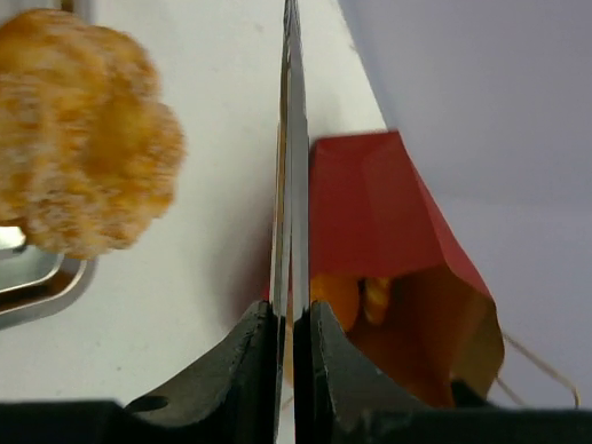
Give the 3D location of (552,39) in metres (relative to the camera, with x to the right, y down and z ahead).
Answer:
(0.334, -0.238, 0.559)

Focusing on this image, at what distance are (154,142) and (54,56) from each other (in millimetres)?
67

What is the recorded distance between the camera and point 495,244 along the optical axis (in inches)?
37.24

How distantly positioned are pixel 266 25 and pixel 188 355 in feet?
1.130

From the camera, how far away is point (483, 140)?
31.52 inches

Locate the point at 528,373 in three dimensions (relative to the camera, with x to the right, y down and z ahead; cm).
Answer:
(44.4, 29.0, 82.0)

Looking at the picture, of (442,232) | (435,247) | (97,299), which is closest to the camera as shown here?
(97,299)

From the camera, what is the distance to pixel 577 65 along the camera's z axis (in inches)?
22.92

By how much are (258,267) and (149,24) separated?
10.88 inches

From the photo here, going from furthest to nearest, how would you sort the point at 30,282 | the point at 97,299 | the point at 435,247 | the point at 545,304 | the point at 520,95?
the point at 545,304
the point at 520,95
the point at 435,247
the point at 97,299
the point at 30,282

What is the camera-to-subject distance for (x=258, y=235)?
20.14 inches

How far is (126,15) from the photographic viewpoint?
0.329 meters

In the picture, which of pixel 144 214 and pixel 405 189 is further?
pixel 405 189

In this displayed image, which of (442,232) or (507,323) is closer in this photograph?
(442,232)

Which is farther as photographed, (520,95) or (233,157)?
(520,95)

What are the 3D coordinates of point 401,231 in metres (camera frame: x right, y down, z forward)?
(0.103, 0.009, 0.431)

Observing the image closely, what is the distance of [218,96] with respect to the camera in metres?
0.423

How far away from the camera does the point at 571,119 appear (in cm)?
67.6

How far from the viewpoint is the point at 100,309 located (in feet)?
1.134

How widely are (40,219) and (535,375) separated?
0.880m

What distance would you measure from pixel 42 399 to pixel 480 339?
41.5cm

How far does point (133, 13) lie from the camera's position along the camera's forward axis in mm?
333

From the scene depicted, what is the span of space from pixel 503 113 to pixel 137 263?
625mm
